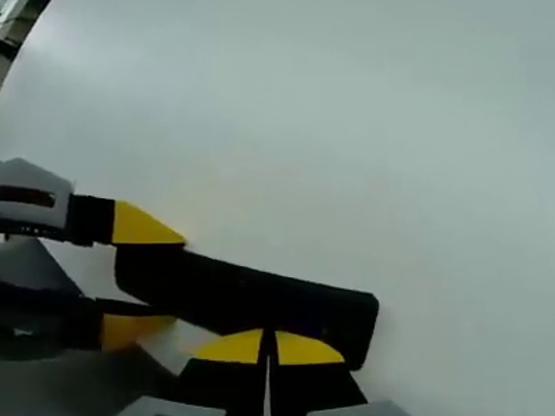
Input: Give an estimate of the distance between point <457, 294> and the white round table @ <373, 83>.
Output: approximately 11.4 cm
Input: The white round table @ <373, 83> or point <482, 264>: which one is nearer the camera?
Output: point <482, 264>
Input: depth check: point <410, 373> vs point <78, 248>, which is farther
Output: point <78, 248>
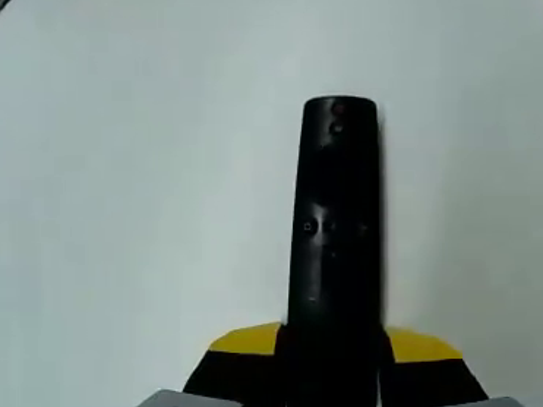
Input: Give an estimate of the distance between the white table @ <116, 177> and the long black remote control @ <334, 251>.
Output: approximately 14.4 cm
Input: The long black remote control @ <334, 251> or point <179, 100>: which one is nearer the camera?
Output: the long black remote control @ <334, 251>
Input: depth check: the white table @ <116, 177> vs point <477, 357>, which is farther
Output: the white table @ <116, 177>
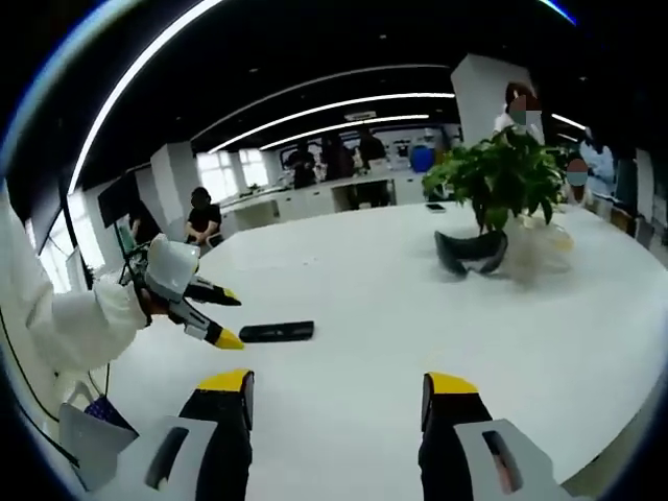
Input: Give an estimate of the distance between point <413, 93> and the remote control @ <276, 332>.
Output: approximately 458.9 cm
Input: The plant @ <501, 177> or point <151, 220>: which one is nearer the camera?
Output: the plant @ <501, 177>
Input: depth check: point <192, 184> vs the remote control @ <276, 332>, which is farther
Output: point <192, 184>
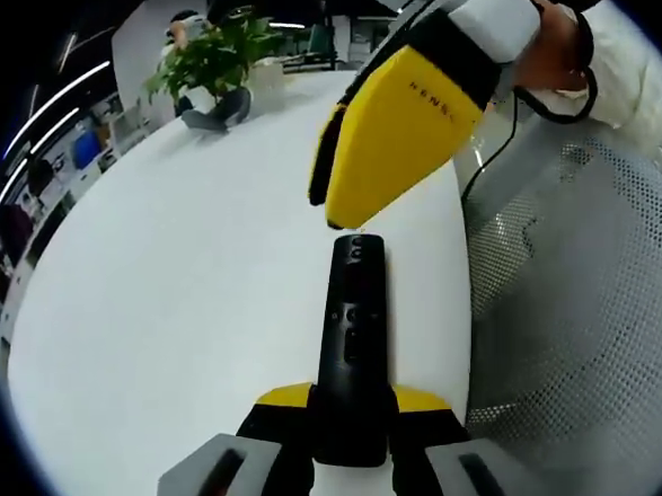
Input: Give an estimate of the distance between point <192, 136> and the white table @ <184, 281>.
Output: approximately 48.9 cm
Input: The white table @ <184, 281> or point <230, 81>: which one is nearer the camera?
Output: the white table @ <184, 281>
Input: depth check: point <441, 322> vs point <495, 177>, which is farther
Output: point <495, 177>
